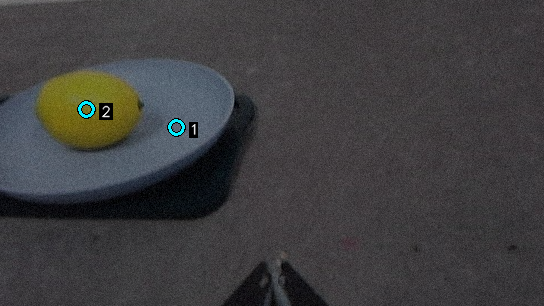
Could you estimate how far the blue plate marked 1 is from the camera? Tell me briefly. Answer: About 406 mm.
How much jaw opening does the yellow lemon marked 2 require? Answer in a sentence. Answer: That'd be about 74 mm.
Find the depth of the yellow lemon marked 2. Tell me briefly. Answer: About 362 mm.
